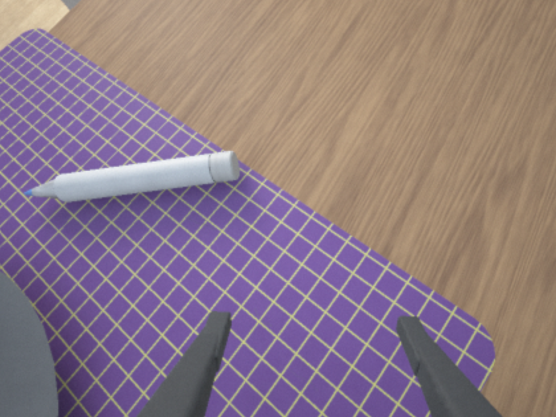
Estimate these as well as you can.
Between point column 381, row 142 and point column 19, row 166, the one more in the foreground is point column 381, row 142.
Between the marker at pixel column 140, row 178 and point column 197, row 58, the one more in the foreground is the marker at pixel column 140, row 178.
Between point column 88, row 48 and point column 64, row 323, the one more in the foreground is point column 64, row 323.
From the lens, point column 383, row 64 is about 22.6 cm away.
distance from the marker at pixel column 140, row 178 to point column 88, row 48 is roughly 16.5 cm
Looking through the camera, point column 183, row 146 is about 22.9 cm away.
